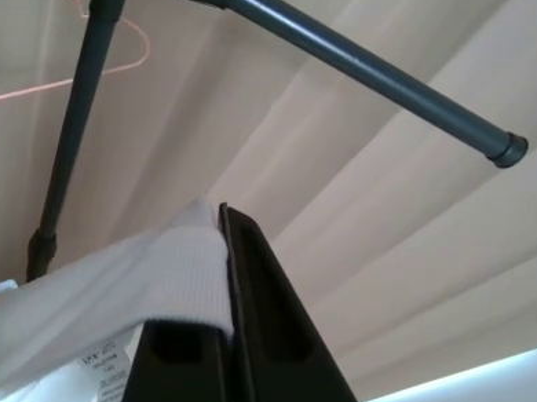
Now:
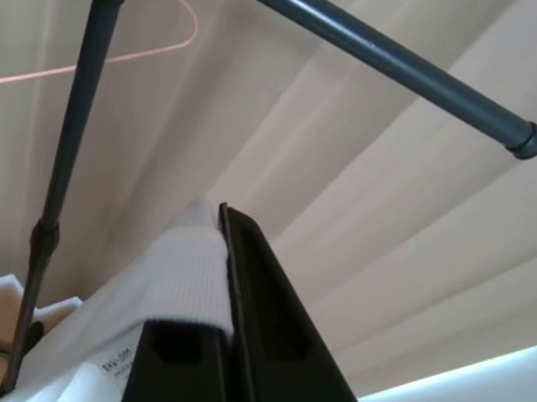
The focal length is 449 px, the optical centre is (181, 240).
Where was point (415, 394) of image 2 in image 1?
[411, 398]
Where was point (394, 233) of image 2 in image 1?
[386, 238]
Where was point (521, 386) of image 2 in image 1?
[515, 388]
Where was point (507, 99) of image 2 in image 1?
[491, 107]
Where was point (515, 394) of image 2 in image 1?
[509, 396]
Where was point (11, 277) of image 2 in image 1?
[11, 283]
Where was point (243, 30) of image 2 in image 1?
[235, 43]
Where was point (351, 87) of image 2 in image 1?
[341, 96]
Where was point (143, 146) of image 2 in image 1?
[139, 156]
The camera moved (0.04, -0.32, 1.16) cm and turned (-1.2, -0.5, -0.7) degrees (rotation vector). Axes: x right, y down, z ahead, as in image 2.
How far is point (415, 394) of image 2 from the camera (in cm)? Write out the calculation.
In image 1: (411, 398)
Lens distortion: small
With the camera's turn undone = (411, 398) rotated by (1.2, 0.5, 0.7) degrees = (412, 391)
Disparity in x = 412 − 415 = -3 px, too small to triangulate
Depth by eye ≈ 123.7 cm
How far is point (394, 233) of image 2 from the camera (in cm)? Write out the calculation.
In image 1: (386, 238)
Lens distortion: small
With the camera's turn undone = (386, 238) rotated by (1.2, 0.5, 0.7) degrees = (391, 231)
Disparity in x = 391 − 394 = -3 px, too small to triangulate
Depth by eye ≈ 80.4 cm
